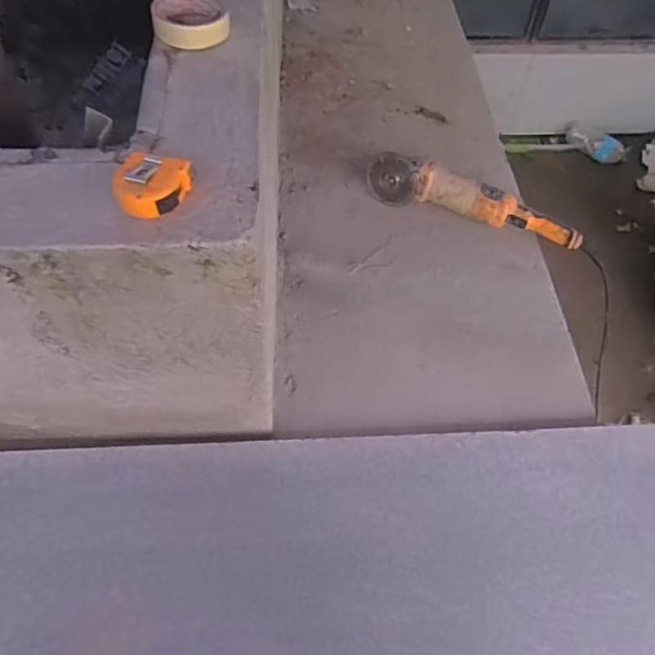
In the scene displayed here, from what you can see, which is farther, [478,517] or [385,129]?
[385,129]

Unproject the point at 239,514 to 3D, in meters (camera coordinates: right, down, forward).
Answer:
(-0.110, 0.233, 0.709)

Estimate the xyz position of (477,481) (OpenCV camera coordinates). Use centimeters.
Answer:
(19.7, 20.2, 74.5)

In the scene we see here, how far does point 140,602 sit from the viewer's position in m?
0.649

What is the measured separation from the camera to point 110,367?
0.631 m

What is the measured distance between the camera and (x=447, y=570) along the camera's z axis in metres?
0.681

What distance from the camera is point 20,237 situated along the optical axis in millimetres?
474

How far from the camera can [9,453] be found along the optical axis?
743 millimetres

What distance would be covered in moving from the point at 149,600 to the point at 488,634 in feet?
1.276

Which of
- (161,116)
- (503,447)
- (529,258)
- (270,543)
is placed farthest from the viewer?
(529,258)

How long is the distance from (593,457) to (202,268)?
1.935 ft

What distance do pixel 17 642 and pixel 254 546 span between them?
274 mm

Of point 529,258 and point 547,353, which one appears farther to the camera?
point 529,258

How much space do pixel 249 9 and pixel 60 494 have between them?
64.9cm

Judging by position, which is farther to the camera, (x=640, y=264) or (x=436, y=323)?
(x=640, y=264)

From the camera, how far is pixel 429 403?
855mm

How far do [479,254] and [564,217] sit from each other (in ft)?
4.599

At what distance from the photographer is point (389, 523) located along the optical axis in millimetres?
711

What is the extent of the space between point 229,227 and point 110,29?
1.586 meters

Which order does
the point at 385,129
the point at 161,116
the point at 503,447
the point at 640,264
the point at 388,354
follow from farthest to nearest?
the point at 640,264 > the point at 385,129 > the point at 388,354 > the point at 503,447 > the point at 161,116

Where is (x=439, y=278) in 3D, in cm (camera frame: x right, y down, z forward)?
(19.8, -8.7, 99.9)

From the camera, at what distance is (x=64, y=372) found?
632 millimetres

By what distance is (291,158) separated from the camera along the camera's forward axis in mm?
1171
